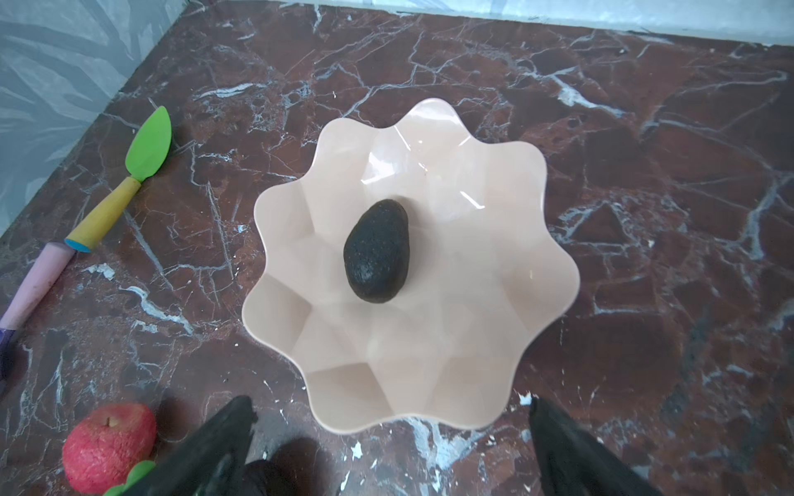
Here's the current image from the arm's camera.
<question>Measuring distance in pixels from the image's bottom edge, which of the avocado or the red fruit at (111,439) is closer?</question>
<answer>The red fruit.</answer>
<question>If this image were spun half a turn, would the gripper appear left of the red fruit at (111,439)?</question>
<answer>Yes.</answer>
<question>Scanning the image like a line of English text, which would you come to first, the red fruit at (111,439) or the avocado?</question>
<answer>The red fruit.</answer>
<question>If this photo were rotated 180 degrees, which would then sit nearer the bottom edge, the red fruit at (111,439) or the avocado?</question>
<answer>The avocado.</answer>
